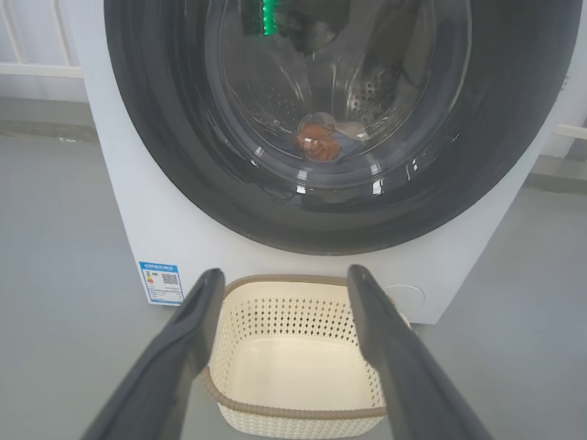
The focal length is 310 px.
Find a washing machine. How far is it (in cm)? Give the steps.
Location: (360, 97)
Endpoints: (106, 161), (533, 161)
Apparent span = 533 - 106 = 427 px
True span ≈ 55.9 cm
Distance = focal length · true span / apparent span = 310 · 55.9 / 427 = 40.6 cm
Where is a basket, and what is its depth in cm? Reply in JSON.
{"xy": [292, 384], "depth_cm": 49.6}
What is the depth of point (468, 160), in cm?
35.7
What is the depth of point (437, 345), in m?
0.571
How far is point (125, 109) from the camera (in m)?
0.363
